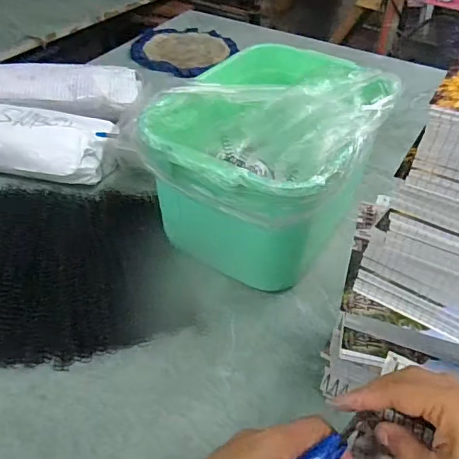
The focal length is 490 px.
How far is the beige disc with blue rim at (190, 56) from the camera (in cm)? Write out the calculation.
Edges: (129, 52), (237, 51)
Real size ≈ 26.1 cm
Size in the image = √((237 − 129)² + (52 − 51)²) = 108 px
Distance = focal length × real size ÷ size in the image = 490 × 26.1 ÷ 108 = 118.4 cm
